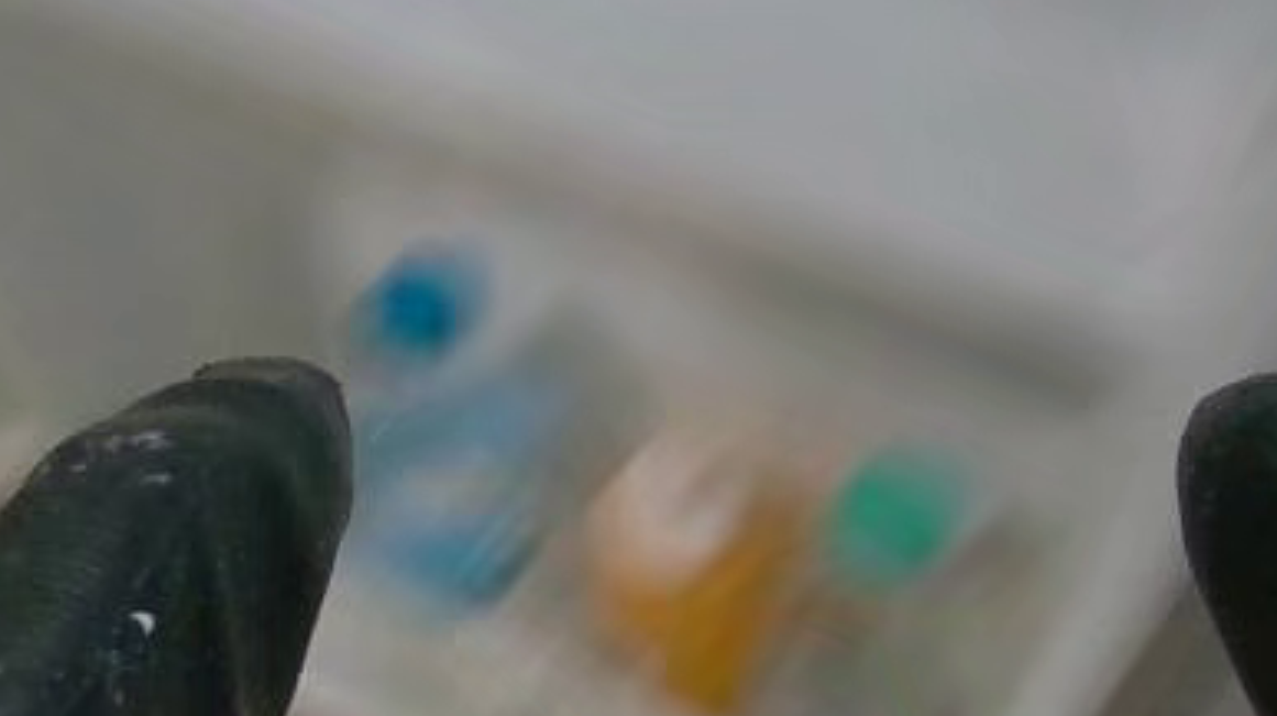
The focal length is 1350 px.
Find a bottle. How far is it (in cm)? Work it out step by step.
Position in the image: (691, 536)
Edge pixels: (589, 516), (780, 612)
Size in the image = sqrt((780 - 589)^2 + (612 - 516)^2) = 214 px
True size ≈ 6.4 cm
Depth = focal length * true size / size in the image = 1350 * 6.4 / 214 = 40.4 cm
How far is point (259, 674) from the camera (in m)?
0.08
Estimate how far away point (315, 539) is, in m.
0.09
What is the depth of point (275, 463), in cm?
8.3
